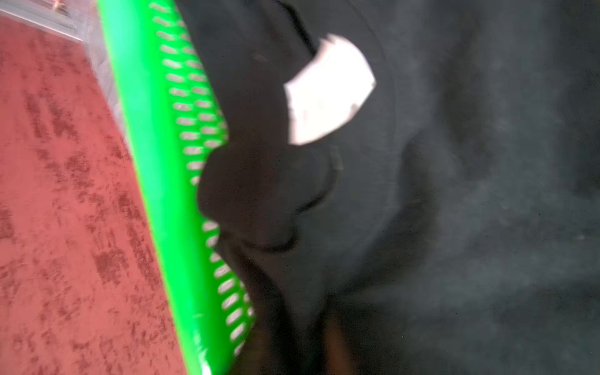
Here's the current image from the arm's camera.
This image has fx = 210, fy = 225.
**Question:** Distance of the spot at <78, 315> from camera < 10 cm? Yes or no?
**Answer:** no

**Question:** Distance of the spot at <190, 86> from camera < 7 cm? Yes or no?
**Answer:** no

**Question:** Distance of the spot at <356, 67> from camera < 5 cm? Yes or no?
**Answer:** no

